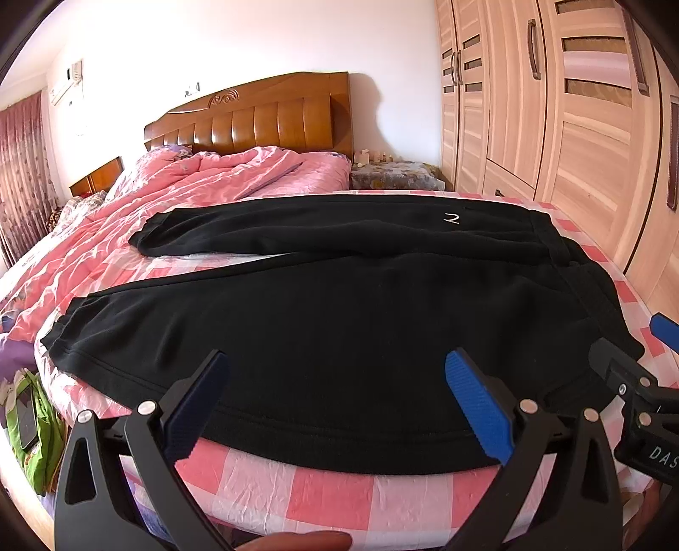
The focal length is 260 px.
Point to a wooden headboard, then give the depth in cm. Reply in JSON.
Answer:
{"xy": [255, 119], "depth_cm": 144.3}

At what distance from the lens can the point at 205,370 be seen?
8.8cm

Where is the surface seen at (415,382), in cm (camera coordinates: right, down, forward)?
(6.2, 8.3, 19.6)

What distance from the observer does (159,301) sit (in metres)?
0.30

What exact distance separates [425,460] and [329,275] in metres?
0.23

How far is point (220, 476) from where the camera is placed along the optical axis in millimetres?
134

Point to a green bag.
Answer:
(46, 439)

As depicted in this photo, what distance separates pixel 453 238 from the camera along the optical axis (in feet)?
1.04

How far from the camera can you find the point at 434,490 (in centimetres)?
12.2

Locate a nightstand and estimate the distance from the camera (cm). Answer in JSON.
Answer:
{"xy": [395, 176], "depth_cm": 136.9}

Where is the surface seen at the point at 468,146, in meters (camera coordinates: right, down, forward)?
(0.648, -0.672, 1.073)

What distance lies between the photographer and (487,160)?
2.918ft

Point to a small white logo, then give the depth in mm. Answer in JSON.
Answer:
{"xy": [451, 220], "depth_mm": 405}

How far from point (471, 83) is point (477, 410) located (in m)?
1.37

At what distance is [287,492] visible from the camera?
0.13m

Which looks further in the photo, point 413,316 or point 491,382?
point 413,316

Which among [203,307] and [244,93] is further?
[244,93]

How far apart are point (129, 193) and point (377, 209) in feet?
3.99

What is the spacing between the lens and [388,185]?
139.7 cm

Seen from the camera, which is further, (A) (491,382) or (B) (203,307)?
(B) (203,307)

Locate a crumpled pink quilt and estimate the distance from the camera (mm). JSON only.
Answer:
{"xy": [191, 191], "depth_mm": 836}

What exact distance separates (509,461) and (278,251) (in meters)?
0.35

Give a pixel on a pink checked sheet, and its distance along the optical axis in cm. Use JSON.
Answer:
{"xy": [331, 488], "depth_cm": 13.2}
